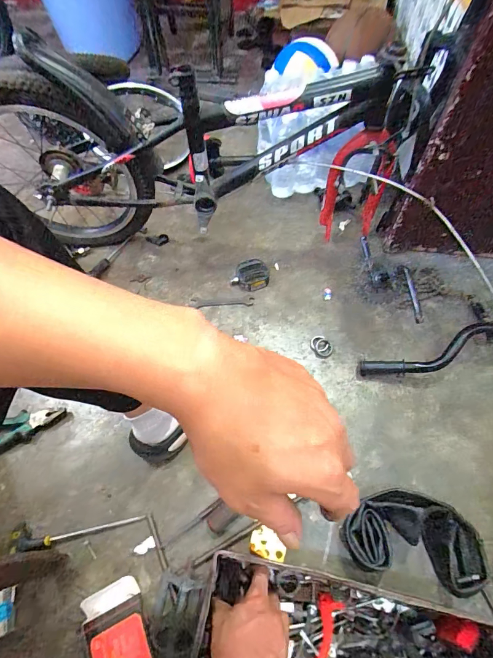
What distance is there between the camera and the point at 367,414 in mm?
664

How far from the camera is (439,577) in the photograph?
511mm

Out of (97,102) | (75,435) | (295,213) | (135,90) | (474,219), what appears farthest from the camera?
(135,90)

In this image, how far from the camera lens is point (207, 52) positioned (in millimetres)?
1455

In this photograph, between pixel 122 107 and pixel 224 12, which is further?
pixel 224 12

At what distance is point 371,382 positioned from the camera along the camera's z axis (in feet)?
2.280

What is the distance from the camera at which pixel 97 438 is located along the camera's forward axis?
25.59 inches

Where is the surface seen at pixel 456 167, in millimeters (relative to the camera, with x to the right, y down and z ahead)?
(393, -302, 660)

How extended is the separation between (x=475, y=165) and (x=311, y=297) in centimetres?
39.0

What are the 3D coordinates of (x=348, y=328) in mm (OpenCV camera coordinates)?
(219, -2, 754)

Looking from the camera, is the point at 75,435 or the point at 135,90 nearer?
the point at 75,435

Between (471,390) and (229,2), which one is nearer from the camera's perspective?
(471,390)

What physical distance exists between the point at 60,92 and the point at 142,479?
0.652 meters

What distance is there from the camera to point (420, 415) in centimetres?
66.1

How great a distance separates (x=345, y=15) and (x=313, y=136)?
0.798 metres

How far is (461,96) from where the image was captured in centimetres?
55.7

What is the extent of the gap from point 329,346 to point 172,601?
1.666ft

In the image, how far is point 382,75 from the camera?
1.882ft

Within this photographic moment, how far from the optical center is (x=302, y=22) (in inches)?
46.19

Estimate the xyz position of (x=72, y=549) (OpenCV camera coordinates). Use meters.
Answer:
(-0.275, 0.349, 0.559)

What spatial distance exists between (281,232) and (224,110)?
352mm

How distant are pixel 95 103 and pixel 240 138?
0.621 meters

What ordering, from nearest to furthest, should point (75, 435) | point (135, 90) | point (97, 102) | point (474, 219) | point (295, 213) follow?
point (97, 102), point (75, 435), point (474, 219), point (295, 213), point (135, 90)
